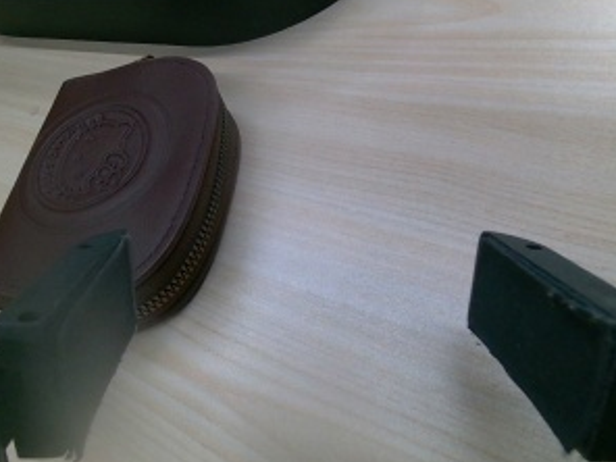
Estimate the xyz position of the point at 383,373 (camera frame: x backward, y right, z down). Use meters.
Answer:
(-0.131, 0.021, 0.040)

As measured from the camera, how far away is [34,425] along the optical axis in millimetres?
61

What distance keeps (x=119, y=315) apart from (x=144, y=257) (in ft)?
0.161

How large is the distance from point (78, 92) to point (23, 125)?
6.4 centimetres

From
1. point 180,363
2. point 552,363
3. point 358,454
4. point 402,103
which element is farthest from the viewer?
point 402,103

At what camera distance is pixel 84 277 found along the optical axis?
0.071 m

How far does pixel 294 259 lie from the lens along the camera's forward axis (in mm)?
153

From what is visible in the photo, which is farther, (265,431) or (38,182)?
(38,182)

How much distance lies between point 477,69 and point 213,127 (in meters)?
0.099

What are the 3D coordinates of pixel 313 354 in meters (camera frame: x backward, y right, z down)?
(-0.137, 0.001, 0.037)

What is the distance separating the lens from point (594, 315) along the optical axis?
0.069 meters

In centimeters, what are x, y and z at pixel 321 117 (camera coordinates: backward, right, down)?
(-17.8, 0.5, -4.4)

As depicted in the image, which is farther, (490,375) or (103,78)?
(103,78)

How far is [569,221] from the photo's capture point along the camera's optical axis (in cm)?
13.9

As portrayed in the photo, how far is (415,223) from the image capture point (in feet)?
0.490

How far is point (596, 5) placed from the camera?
17.2 cm

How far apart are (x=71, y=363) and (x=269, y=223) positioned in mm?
102

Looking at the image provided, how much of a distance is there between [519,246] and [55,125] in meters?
0.169

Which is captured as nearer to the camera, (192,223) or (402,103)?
(192,223)

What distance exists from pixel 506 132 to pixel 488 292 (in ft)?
0.266

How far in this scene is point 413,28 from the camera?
187mm

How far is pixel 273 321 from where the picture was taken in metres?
0.145

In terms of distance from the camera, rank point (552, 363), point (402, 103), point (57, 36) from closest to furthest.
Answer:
point (552, 363) → point (402, 103) → point (57, 36)
